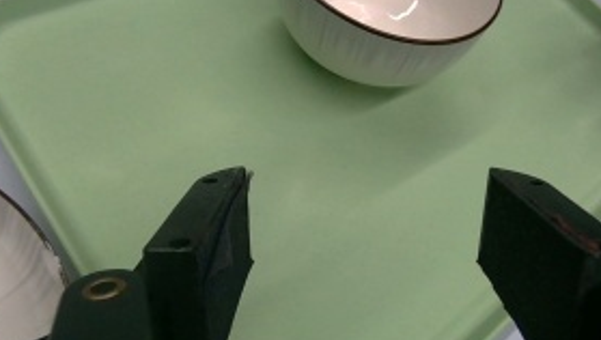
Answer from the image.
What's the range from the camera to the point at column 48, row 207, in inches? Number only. 7.5
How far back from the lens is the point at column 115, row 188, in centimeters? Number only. 21.1
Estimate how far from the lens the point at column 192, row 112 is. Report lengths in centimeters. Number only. 23.7
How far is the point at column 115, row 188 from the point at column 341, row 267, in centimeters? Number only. 10.8
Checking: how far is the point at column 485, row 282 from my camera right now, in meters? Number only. 0.224
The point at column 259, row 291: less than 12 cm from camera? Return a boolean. False
